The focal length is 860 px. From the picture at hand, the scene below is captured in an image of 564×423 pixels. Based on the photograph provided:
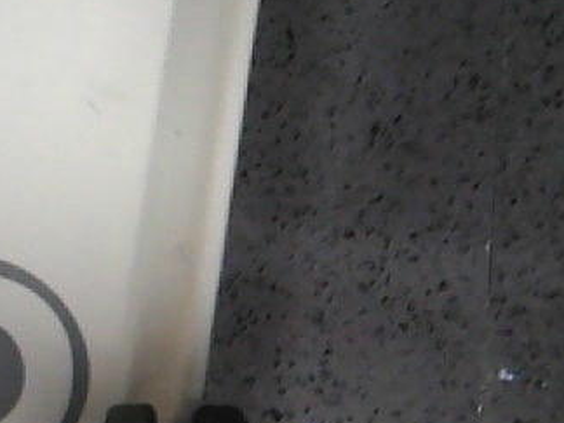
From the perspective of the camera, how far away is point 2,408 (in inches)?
5.40

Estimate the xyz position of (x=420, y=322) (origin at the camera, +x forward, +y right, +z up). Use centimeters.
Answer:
(22.3, 3.5, -2.8)

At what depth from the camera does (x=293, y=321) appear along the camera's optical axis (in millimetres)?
220

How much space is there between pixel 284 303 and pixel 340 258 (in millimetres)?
18

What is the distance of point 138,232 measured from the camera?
145 millimetres

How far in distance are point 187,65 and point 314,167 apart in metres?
0.084

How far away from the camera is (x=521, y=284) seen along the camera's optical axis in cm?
22.7

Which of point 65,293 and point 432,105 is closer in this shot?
point 65,293

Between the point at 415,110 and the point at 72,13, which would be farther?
the point at 415,110

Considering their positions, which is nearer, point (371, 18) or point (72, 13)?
point (72, 13)

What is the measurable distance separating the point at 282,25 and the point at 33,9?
9.1cm

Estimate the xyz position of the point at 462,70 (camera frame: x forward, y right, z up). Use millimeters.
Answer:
(238, 47, 37)

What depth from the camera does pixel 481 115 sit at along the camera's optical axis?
23.5 centimetres

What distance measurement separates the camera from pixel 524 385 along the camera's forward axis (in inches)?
8.74

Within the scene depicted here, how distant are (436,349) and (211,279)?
0.106m

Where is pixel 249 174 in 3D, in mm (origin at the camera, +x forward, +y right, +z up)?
(221, -8, 9)

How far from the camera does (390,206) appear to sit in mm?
226

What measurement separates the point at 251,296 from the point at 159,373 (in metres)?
0.086

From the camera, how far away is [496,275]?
0.744 ft

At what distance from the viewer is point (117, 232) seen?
0.144 m

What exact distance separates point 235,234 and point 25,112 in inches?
3.26
